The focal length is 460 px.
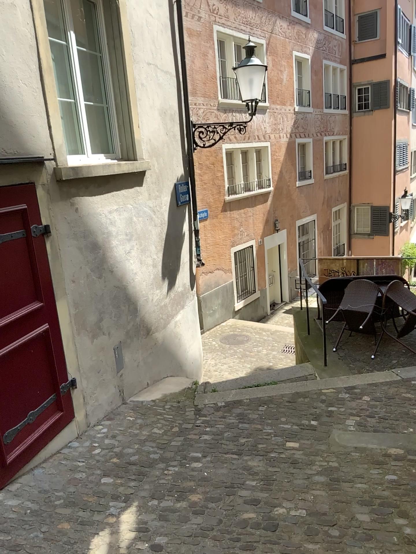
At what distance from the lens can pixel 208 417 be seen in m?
4.34

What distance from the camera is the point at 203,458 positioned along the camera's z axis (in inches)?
137

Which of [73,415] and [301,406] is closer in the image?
[73,415]

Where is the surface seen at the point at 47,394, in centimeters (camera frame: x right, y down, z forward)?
(-124, 91, 355)

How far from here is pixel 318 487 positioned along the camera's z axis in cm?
298

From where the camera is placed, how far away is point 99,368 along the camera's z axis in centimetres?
439

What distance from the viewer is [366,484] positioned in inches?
117

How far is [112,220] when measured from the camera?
4.55 metres

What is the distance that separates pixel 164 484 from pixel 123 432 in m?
0.98

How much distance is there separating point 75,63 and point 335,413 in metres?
4.02

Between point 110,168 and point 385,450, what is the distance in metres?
3.35

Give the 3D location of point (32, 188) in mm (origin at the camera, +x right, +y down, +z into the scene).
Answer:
(-1278, -632, 3348)

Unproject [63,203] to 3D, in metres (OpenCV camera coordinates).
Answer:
(-1.19, -0.59, 3.76)

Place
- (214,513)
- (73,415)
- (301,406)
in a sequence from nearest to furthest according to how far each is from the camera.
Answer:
(214,513)
(73,415)
(301,406)

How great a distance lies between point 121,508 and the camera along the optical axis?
2848 millimetres

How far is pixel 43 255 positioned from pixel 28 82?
4.13 feet

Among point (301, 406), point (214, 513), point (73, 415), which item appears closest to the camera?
point (214, 513)

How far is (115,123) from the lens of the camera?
4723 mm

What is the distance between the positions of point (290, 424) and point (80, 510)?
1956mm

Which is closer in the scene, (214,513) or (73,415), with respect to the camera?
(214,513)

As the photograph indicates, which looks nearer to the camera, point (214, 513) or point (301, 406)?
point (214, 513)

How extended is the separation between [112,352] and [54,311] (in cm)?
119

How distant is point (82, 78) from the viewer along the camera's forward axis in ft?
14.2
